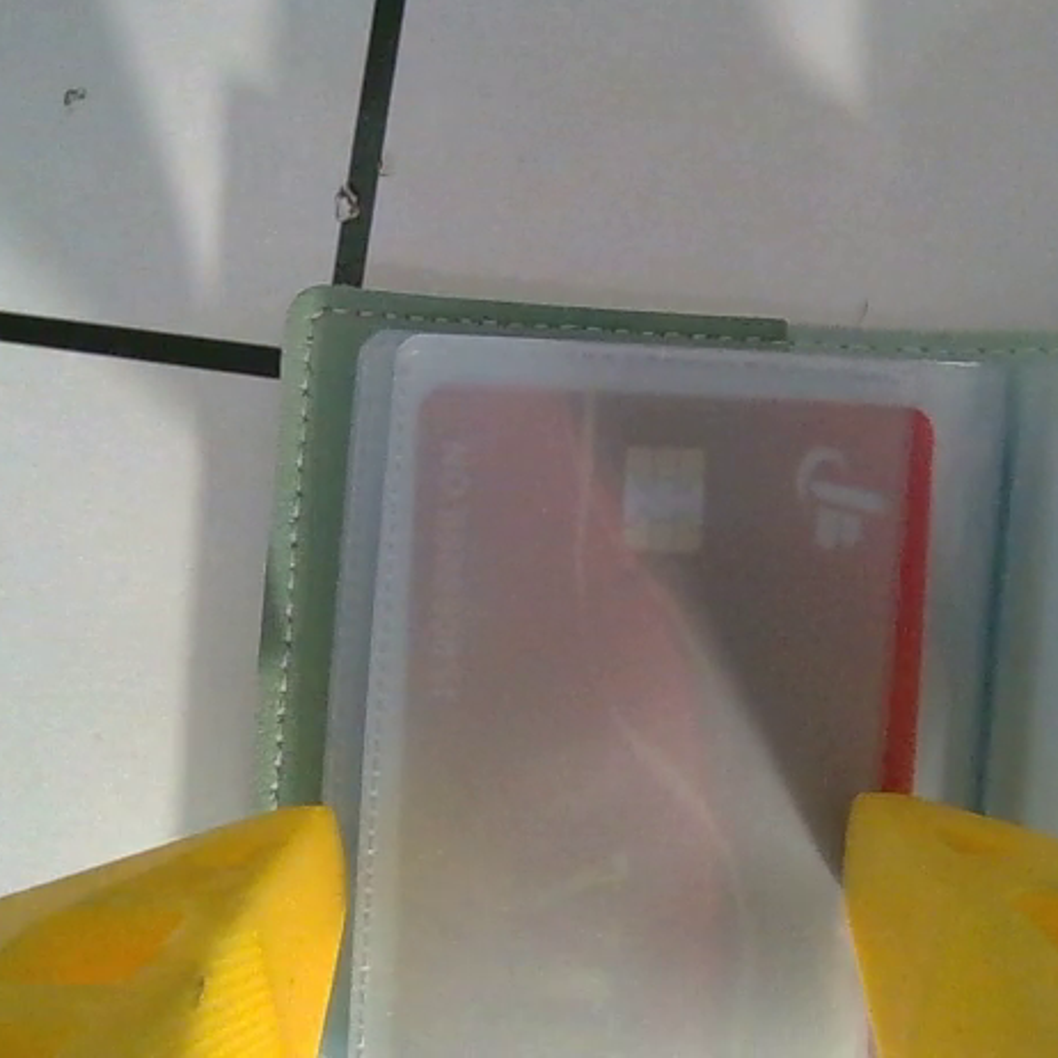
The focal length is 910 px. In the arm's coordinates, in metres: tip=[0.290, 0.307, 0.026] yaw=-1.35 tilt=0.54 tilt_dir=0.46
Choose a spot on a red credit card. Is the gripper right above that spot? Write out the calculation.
Red credit card: pixel (653, 575)
Spot straight below the gripper: (595, 838)
Gap right in the image ≈ 0.007 m
Gap up in the image ≈ 0.028 m
Image right, in the arm's axes = (cos(yaw), sin(yaw)) = (cos(-1.35), sin(-1.35)) = (0.219, -0.976)
Image up, in the arm's axes = (-sin(yaw), cos(yaw)) = (0.976, 0.219)
Move = gap right × image right + gap up × image up = 0.007 × (0.219, -0.976) + 0.028 × (0.976, 0.219) = (0.029, -0.001) m
Goal = tip + move = (0.290, 0.307) + (0.029, -0.001) = (0.319, 0.306) m
Distance to move = √(0.029² + (-0.001)²) = 0.029 m
Lined up (within 0.02 m)? 0.029 ≥ 0.02, so no
